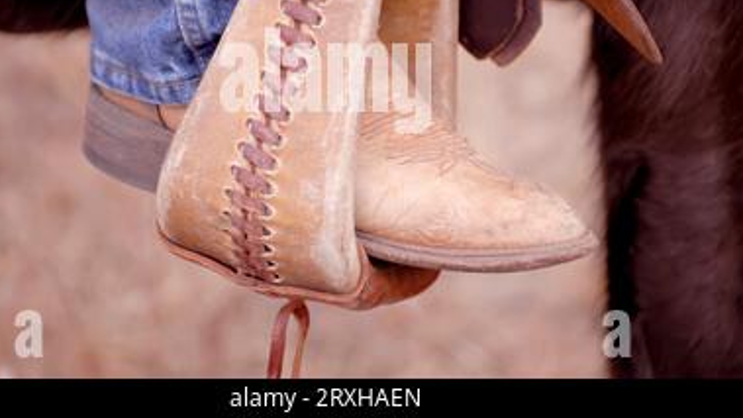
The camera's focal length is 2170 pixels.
Input: Check whether the distance from the camera to the leather tie string is below 2.3 feet.
Output: no
Input: Check whether the distance from the camera to the cowboy boot is below 2 feet.
Output: no
Input: Check whether the distance from the camera to the leather lacing is below 5.2 feet.
Output: yes
Input: Check whether the distance from the camera to the point at x=622, y=197 is below 9 feet.
Output: yes
